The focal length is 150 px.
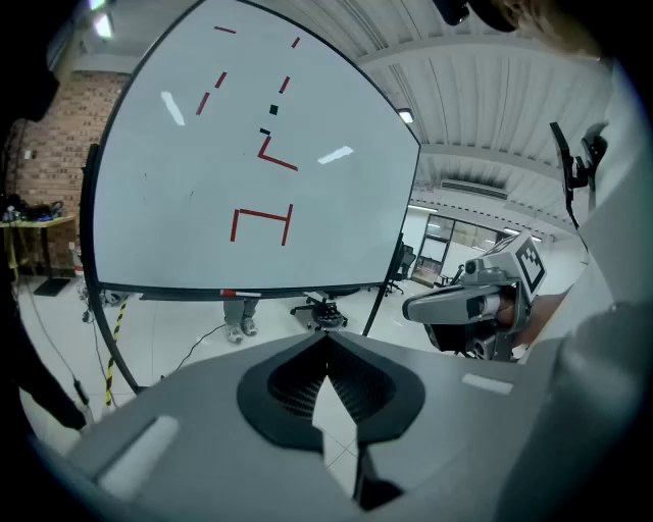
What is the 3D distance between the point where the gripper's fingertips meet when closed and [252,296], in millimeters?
369

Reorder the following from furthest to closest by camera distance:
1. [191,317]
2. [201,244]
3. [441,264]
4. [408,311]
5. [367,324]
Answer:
[441,264] → [191,317] → [367,324] → [201,244] → [408,311]

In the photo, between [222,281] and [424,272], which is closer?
[222,281]

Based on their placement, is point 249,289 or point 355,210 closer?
point 249,289

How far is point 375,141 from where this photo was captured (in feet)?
1.710

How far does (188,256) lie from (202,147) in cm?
25.5

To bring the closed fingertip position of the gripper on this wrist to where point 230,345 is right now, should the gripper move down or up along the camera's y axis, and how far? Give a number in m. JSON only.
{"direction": "down", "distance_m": 0.717}

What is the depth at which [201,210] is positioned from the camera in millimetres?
289

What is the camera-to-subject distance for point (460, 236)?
4.109 metres

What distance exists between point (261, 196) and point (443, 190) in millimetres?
4007

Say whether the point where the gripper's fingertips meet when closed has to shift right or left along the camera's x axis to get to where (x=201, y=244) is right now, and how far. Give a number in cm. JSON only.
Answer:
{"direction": "left", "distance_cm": 30.8}

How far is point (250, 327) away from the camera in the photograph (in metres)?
1.342

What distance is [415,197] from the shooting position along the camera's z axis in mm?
4286

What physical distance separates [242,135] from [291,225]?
0.273m

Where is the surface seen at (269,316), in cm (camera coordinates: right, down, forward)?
(-66.7, 67.5, 169.4)

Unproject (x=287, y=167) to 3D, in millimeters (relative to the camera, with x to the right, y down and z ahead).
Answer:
(-106, -250, 375)

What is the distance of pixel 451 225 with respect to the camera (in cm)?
423.0

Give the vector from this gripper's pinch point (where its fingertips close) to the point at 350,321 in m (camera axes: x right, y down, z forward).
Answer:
(0.327, 0.819, 1.942)

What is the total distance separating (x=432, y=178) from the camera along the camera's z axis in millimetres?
2883

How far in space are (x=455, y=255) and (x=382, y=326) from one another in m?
4.135

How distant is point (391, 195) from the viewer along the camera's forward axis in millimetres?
684

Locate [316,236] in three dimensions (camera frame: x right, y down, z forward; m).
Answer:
(-0.032, -0.078, 0.508)

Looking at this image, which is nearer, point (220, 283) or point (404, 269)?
point (220, 283)

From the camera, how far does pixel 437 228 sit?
4517 mm

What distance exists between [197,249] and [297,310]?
1.790 metres

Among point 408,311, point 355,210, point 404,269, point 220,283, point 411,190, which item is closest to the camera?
point 408,311

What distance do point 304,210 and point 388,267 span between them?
2.103 feet
